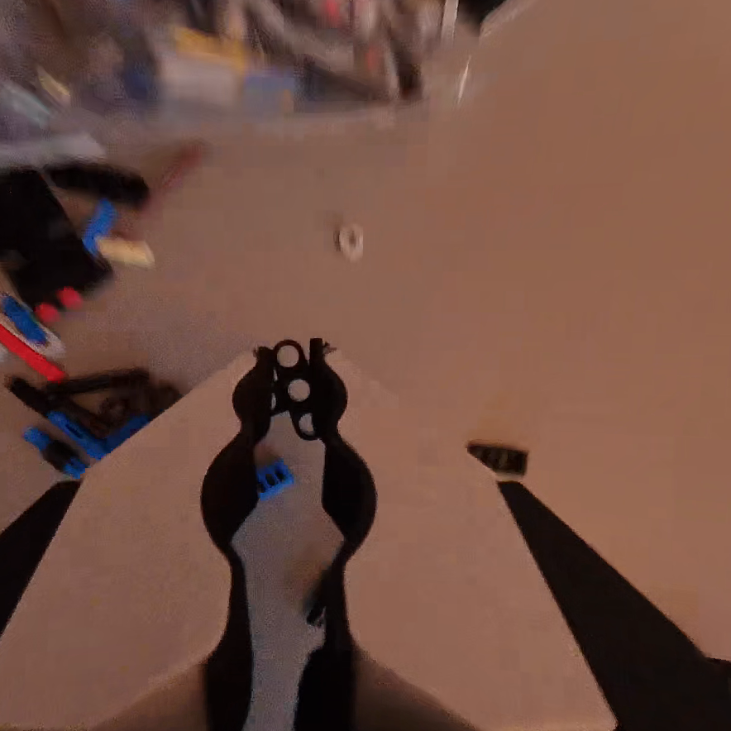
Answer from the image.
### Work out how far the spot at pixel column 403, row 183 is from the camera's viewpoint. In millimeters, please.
218 mm

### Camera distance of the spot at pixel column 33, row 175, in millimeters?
195 mm

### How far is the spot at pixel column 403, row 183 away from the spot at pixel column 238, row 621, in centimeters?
17.1 cm

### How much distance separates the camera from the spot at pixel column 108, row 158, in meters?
0.207 m

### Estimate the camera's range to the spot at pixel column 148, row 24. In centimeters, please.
14.1 cm

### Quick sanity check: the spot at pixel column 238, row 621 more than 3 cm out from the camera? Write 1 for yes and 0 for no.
1

